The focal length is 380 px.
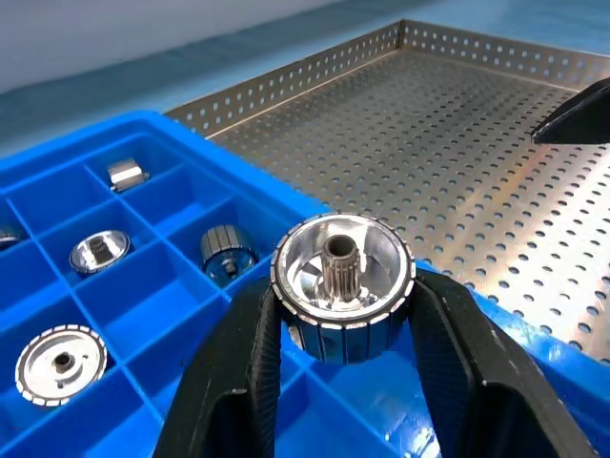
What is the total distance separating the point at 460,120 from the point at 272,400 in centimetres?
39.6

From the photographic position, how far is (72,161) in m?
0.273

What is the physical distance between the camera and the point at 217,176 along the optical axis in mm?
256

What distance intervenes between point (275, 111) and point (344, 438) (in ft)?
1.169

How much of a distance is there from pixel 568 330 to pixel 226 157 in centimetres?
23.5

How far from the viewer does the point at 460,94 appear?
44.2cm

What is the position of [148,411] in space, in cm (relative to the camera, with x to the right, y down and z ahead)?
(-7.7, 8.8, 18.2)

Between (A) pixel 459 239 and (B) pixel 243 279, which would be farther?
(A) pixel 459 239

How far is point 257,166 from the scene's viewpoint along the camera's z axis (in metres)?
0.347

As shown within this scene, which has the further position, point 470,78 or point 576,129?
point 470,78

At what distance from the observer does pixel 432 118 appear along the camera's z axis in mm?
401

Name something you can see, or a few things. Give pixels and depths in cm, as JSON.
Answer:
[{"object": "metal roller", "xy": [344, 287], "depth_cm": 8.8}]

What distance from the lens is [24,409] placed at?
0.590 ft

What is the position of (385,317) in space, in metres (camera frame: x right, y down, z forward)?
(0.017, 0.019, 0.082)

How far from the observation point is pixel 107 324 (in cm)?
21.7

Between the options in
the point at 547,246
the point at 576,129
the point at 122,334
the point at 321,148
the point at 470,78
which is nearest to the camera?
the point at 576,129

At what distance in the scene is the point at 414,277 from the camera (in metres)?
0.087

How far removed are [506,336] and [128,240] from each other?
230 millimetres
